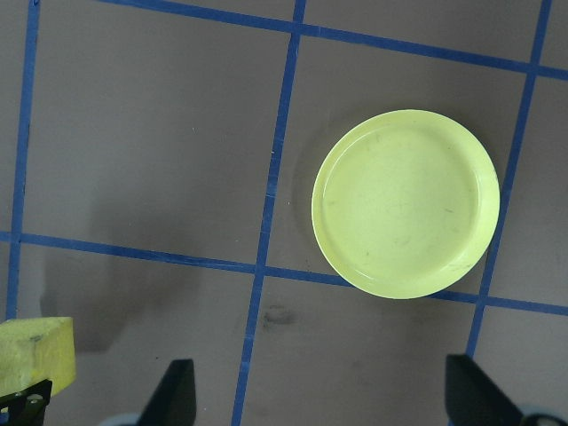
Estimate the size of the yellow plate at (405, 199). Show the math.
True size ≈ 18.3 cm
Edge pixels: (405, 110), (405, 297)
Apparent size = 297 − 110 = 187 px
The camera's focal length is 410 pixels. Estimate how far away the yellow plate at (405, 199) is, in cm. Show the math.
Depth = focal length × true size ÷ apparent size = 410 × 18.3 ÷ 187 = 40.1 cm
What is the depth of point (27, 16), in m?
0.371
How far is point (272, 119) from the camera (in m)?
0.393
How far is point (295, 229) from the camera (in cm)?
41.0
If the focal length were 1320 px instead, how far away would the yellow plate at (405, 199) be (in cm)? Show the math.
Depth = focal length × true size ÷ apparent size = 1320 × 18.3 ÷ 187 = 129.2 cm
